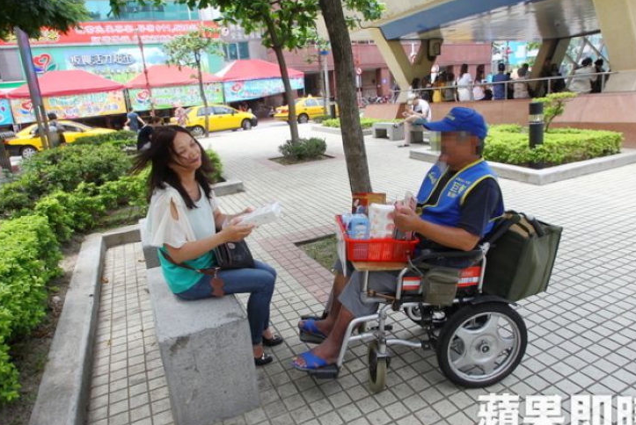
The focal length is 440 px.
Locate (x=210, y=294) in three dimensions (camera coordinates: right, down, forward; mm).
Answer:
(-665, 509, 2722)

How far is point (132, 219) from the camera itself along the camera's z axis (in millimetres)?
6512

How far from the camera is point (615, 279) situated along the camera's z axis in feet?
13.0

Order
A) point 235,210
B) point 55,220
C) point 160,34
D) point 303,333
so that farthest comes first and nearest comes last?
point 160,34 > point 235,210 > point 55,220 > point 303,333

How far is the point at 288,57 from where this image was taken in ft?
115

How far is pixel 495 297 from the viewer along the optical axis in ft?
8.57

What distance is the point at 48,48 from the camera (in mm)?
27498

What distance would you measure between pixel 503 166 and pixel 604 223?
9.12 ft

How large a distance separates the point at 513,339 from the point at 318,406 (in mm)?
1283

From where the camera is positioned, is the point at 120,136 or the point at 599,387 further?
the point at 120,136

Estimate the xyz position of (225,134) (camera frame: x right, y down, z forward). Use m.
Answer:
(-4.75, -4.01, 22.59)

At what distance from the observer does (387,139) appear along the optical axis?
14.9m

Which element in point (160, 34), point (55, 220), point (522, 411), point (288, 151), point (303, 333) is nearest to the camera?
point (522, 411)

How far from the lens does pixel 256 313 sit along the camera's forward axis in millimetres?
2957

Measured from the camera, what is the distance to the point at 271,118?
33487 millimetres

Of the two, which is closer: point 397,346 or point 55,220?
point 397,346

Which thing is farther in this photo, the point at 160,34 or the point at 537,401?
the point at 160,34

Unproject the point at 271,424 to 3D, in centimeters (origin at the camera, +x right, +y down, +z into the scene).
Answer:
(-27, 123, 255)

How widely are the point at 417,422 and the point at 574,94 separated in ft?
27.5

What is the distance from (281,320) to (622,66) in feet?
34.2

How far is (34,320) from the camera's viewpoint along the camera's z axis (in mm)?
3075

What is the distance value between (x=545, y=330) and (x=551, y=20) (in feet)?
49.9

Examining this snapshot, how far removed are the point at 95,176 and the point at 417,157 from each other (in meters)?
6.83
